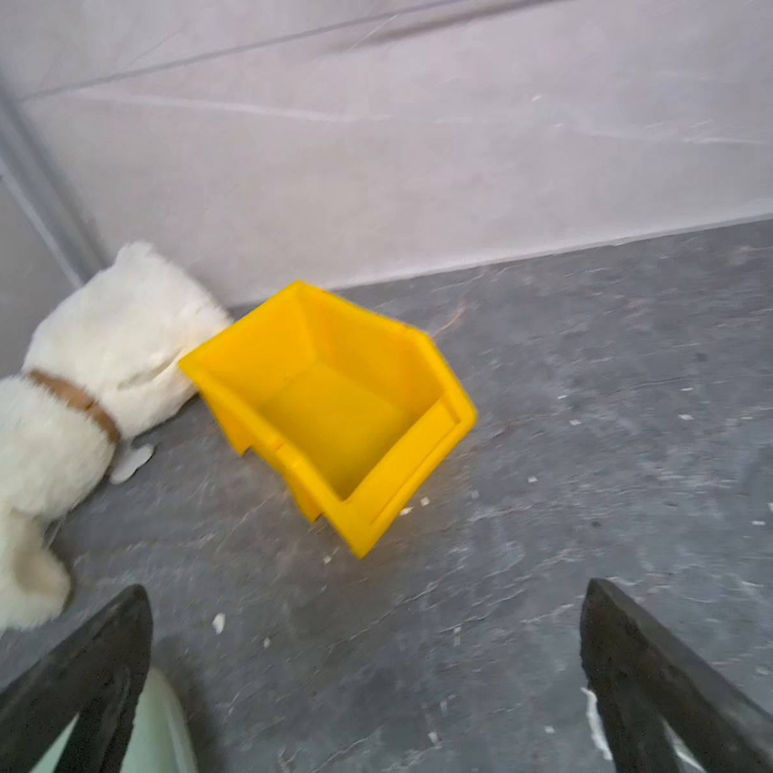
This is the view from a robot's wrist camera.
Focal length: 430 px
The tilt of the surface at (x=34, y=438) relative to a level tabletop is 48 degrees.
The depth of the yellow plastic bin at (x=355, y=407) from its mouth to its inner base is 2.9 inches.
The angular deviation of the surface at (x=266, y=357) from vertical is 4 degrees.
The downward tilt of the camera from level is 44 degrees.
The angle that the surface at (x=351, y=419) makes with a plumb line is 89 degrees.
